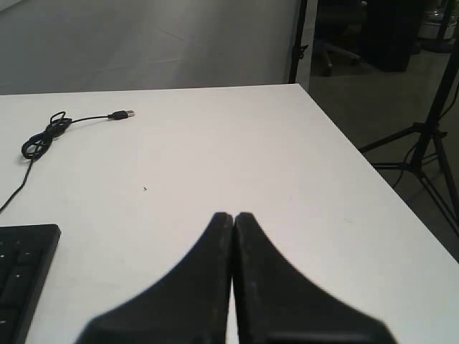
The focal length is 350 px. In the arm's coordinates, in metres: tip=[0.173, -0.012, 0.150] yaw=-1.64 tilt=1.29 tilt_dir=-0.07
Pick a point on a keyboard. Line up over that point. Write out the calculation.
Keyboard: at (27, 246)
Where the gripper would land: below the image
Offset right in the image ~ -0.168 m
Offset up in the image ~ 0.123 m
Image right, in the arm's axes = (cos(yaw), sin(yaw)) = (cos(-1.64), sin(-1.64)) = (-0.069, -0.998)
Image up, in the arm's axes = (-sin(yaw), cos(yaw)) = (0.998, -0.069)
Move = offset right * image right + offset up * image up = -0.168 * (-0.069, -0.998) + 0.123 * (0.998, -0.069) = (0.134, 0.159) m
Goal = tip + move = (0.173, -0.012) + (0.134, 0.159) = (0.307, 0.147) m
Distance to move = sqrt(0.134**2 + 0.159**2) = 0.208 m
Lined up to begin with (within 0.02 m)? 0.208 >= 0.02, so no
